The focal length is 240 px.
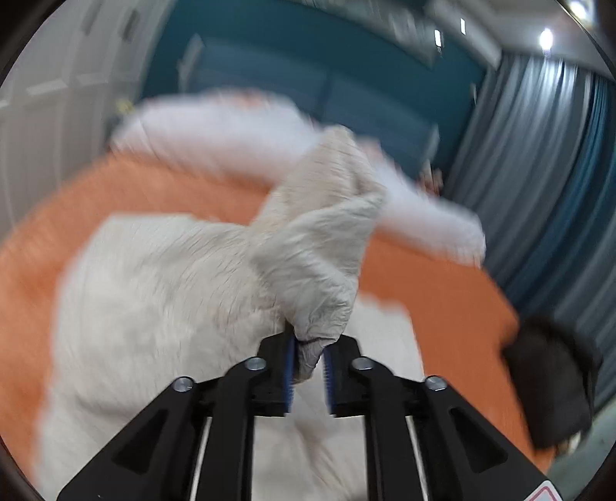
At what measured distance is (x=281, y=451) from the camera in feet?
0.595

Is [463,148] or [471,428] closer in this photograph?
[471,428]

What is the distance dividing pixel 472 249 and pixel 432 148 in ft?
3.368

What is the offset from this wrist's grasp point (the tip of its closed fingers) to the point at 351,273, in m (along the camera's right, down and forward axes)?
(0.021, -0.027, -0.016)

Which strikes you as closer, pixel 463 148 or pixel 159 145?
pixel 159 145

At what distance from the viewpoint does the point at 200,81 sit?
107.5 centimetres

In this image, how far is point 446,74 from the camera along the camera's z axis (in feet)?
4.368

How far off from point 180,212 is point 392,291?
0.535 metres

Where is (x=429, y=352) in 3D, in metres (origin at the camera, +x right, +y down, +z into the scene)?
(0.249, 0.194, 0.425)

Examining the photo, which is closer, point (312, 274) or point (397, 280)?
point (312, 274)

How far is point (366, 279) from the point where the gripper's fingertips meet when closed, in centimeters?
44.1

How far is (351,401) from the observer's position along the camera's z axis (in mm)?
70

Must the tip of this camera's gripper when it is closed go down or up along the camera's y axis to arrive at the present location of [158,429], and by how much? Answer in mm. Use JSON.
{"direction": "down", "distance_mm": 19}

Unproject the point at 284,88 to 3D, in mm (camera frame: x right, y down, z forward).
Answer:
(-162, -1088, 1233)

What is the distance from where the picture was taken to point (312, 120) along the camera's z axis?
1384mm

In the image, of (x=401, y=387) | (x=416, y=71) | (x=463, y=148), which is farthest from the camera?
(x=463, y=148)

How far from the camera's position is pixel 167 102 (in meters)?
0.603

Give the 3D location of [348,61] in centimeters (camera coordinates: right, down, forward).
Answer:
(26.8, -137.3, 122.4)

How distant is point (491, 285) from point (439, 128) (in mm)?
1428

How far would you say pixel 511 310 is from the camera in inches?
32.35

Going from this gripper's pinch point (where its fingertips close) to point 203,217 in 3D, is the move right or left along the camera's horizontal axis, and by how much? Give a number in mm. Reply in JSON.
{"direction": "left", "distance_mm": 242}

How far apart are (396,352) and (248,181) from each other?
0.642 metres

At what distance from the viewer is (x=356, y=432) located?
0.708 feet

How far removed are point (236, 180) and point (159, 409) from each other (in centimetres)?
75.7

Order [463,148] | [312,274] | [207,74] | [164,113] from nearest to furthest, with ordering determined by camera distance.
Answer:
[312,274] → [164,113] → [207,74] → [463,148]

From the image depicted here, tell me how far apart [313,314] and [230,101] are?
1.365 metres

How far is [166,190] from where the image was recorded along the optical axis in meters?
0.534
